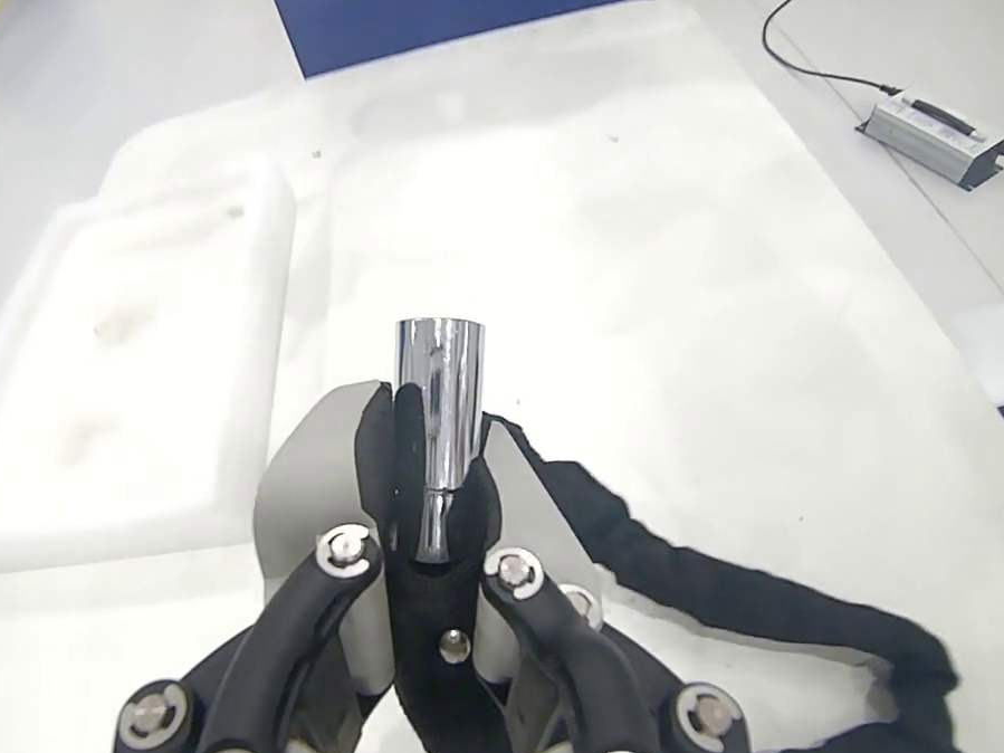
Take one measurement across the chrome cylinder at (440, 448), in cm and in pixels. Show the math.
Physical size ≈ 4.9 cm
Edges: (440, 317), (440, 561)
Apparent size = 561 − 317 = 244 px
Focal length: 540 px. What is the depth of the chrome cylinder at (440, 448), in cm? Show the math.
Distance = focal length × physical size / apparent size = 540 × 4.9 / 244 = 10.8 cm
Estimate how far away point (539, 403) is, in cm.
30.0
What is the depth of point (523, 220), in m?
0.379
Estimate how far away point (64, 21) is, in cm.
273.5
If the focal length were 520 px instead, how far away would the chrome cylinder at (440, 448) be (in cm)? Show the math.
Distance = focal length × physical size / apparent size = 520 × 4.9 / 244 = 10.4 cm
